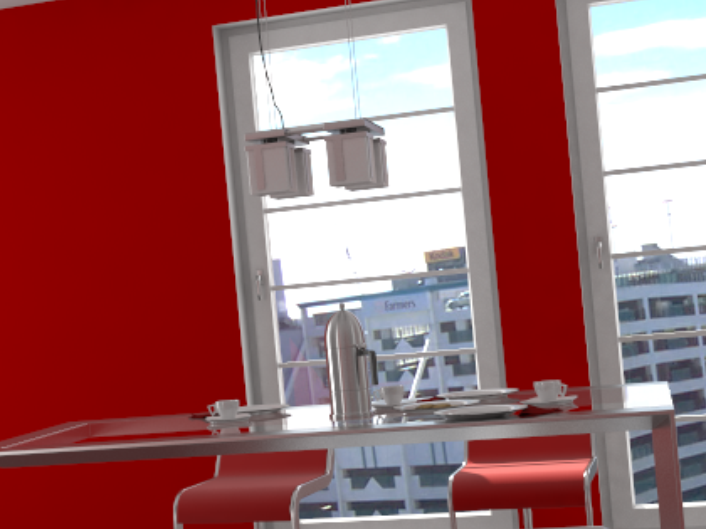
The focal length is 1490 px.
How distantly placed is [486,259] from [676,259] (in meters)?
0.68

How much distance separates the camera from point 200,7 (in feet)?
19.3

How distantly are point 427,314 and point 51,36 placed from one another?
1887 millimetres

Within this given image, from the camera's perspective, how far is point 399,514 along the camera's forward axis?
19.2ft

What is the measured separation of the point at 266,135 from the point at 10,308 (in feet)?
8.73

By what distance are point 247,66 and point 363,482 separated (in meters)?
1.71

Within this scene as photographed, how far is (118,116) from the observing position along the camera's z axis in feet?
19.5

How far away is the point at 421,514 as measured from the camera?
19.2 feet

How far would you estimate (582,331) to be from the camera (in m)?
5.62

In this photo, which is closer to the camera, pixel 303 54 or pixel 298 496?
pixel 298 496

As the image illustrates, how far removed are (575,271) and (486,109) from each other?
0.68m

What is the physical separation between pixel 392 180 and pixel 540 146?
59 cm

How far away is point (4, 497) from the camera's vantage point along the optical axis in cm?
604

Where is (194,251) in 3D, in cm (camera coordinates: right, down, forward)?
(-63, -5, 589)

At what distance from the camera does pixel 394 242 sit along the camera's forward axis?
5.87m

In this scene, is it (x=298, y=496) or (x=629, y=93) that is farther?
(x=629, y=93)

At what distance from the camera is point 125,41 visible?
594 centimetres

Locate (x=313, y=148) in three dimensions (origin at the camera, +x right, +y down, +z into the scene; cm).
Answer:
(-16, -46, 593)

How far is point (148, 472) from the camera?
19.4 ft

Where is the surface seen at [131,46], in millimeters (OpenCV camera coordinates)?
(-881, -875, 5933)
